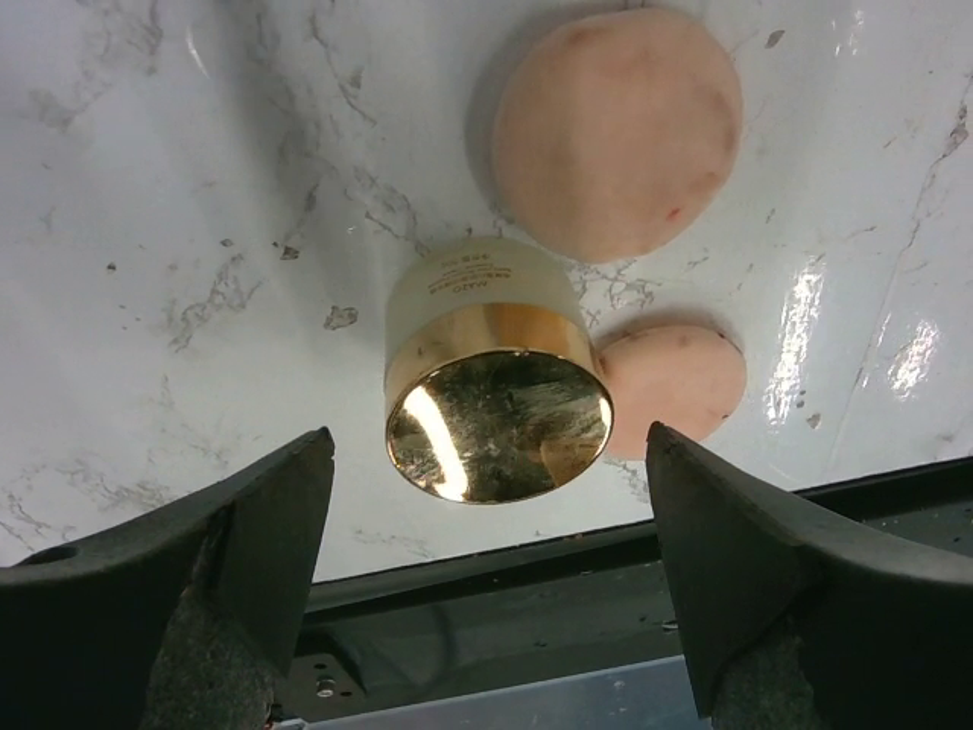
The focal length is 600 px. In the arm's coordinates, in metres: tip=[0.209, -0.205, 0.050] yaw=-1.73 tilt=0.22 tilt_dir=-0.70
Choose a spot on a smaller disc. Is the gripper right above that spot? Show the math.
Smaller disc: at (678, 387)
Going straight down, the gripper lands at: (488, 442)
Error right in the picture ≈ 0.065 m
Error up in the picture ≈ -0.017 m, ignoring height (the point only appears above the landing spot because of the viewpoint)
Picture right, in the arm's axes = (cos(yaw), sin(yaw)) = (cos(-1.73), sin(-1.73)) = (-0.159, -0.987)
Picture up, in the arm's axes = (-sin(yaw), cos(yaw)) = (0.987, -0.159)
Move = error right × picture right + error up × picture up = 0.065 × (-0.159, -0.987) + (-0.017) × (0.987, -0.159) = (-0.027, -0.061) m
New position = tip + move = (0.209, -0.205) + (-0.027, -0.061) = (0.182, -0.266) m
Distance to move = √((-0.027)² + (-0.061)²) = 0.067 m
Lined up (within 0.02 m)? 0.067 ≥ 0.02, so no
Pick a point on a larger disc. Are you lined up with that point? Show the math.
Larger disc: at (618, 130)
Going straight down, the gripper lands at: (488, 442)
Error right in the picture ≈ 0.032 m
Error up in the picture ≈ 0.067 m
Picture right, in the arm's axes = (cos(yaw), sin(yaw)) = (cos(-1.73), sin(-1.73)) = (-0.159, -0.987)
Picture up, in the arm's axes = (-sin(yaw), cos(yaw)) = (0.987, -0.159)
Move = error right × picture right + error up × picture up = 0.032 × (-0.159, -0.987) + 0.067 × (0.987, -0.159) = (0.061, -0.042) m
New position = tip + move = (0.209, -0.205) + (0.061, -0.042) = (0.270, -0.247) m
Distance to move = √(0.061² + (-0.042)²) = 0.074 m
Lined up (within 0.02 m)? 0.074 ≥ 0.02, so no
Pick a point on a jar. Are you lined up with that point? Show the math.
Jar: at (493, 399)
Going straight down, the gripper lands at: (488, 442)
Error right in the picture ≈ 0.000 m
Error up in the picture ≈ 0.018 m
Picture right, in the arm's axes = (cos(yaw), sin(yaw)) = (cos(-1.73), sin(-1.73)) = (-0.159, -0.987)
Picture up, in the arm's axes = (-sin(yaw), cos(yaw)) = (0.987, -0.159)
Move = error right × picture right + error up × picture up = 0.000 × (-0.159, -0.987) + 0.018 × (0.987, -0.159) = (0.018, -0.003) m
New position = tip + move = (0.209, -0.205) + (0.018, -0.003) = (0.227, -0.208) m
Distance to move = √(0.018² + (-0.003)²) = 0.018 m
Lined up (within 0.02 m)? 0.018 < 0.02, so yes
